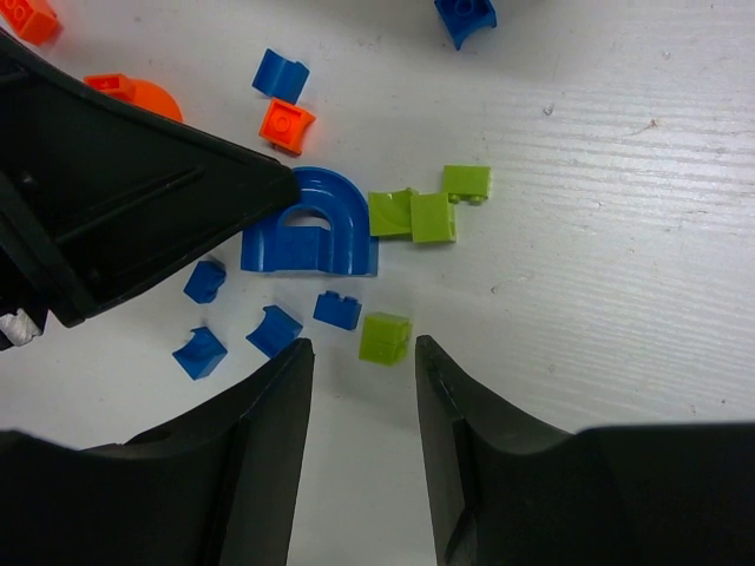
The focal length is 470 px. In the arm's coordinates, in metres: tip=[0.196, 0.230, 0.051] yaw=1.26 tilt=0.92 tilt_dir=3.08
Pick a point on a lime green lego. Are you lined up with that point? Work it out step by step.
Lime green lego: at (386, 333)
Spot straight below the gripper: (379, 341)
Error right in the picture ≈ 0.002 m
Error up in the picture ≈ 0.003 m
Picture right, in the arm's axes = (cos(yaw), sin(yaw)) = (cos(1.26), sin(1.26)) = (0.306, 0.952)
Picture up, in the arm's axes = (-sin(yaw), cos(yaw)) = (-0.952, 0.306)
Move = error right * picture right + error up * picture up = 0.002 * (0.306, 0.952) + 0.003 * (-0.952, 0.306) = (-0.002, 0.003) m
Goal = tip + move = (0.196, 0.230) + (-0.002, 0.003) = (0.194, 0.233) m
Length of the move = sqrt((-0.002)^2 + 0.003^2) = 0.004 m
Lined up (within 0.02 m)? 0.004 < 0.02, so yes
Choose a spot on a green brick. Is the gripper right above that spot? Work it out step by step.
Green brick: at (433, 215)
Spot straight below the gripper: (379, 341)
Error right in the picture ≈ 0.020 m
Error up in the picture ≈ 0.043 m
Picture right, in the arm's axes = (cos(yaw), sin(yaw)) = (cos(1.26), sin(1.26)) = (0.306, 0.952)
Picture up, in the arm's axes = (-sin(yaw), cos(yaw)) = (-0.952, 0.306)
Move = error right * picture right + error up * picture up = 0.020 * (0.306, 0.952) + 0.043 * (-0.952, 0.306) = (-0.035, 0.032) m
Goal = tip + move = (0.196, 0.230) + (-0.035, 0.032) = (0.161, 0.262) m
Length of the move = sqrt((-0.035)^2 + 0.032^2) = 0.047 m
Lined up (within 0.02 m)? 0.047 >= 0.02, so no
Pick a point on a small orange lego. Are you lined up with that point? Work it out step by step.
Small orange lego: at (287, 120)
Spot straight below the gripper: (379, 341)
Error right in the picture ≈ -0.037 m
Error up in the picture ≈ 0.083 m
Picture right, in the arm's axes = (cos(yaw), sin(yaw)) = (cos(1.26), sin(1.26)) = (0.306, 0.952)
Picture up, in the arm's axes = (-sin(yaw), cos(yaw)) = (-0.952, 0.306)
Move = error right * picture right + error up * picture up = -0.037 * (0.306, 0.952) + 0.083 * (-0.952, 0.306) = (-0.090, -0.010) m
Goal = tip + move = (0.196, 0.230) + (-0.090, -0.010) = (0.106, 0.220) m
Length of the move = sqrt((-0.090)^2 + (-0.010)^2) = 0.091 m
Lined up (within 0.02 m)? 0.091 >= 0.02, so no
